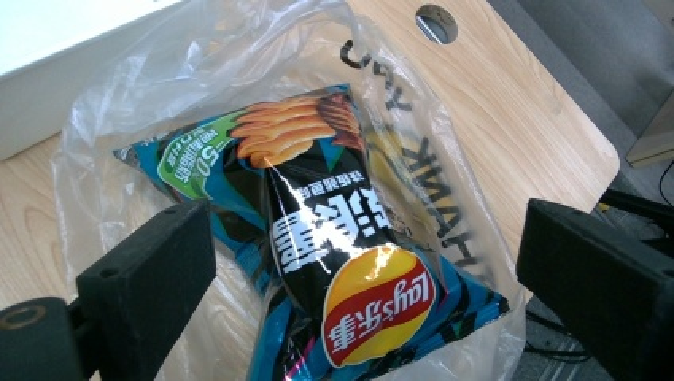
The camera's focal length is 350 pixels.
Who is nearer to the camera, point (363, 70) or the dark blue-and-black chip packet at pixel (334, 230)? dark blue-and-black chip packet at pixel (334, 230)
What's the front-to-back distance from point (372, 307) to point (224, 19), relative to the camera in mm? 36
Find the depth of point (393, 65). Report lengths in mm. 256
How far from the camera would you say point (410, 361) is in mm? 180
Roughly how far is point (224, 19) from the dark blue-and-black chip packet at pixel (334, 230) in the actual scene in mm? 129
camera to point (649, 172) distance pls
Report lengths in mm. 1310
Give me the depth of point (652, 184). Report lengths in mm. 1298
